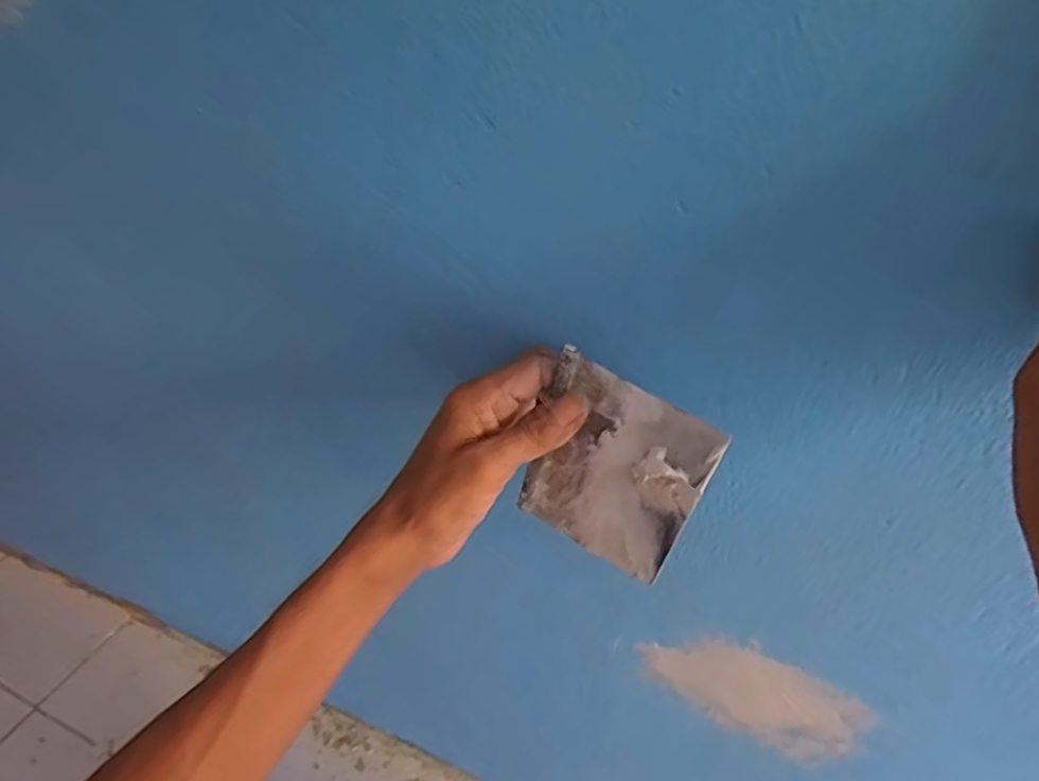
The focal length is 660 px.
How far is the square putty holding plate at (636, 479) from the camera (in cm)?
35.0
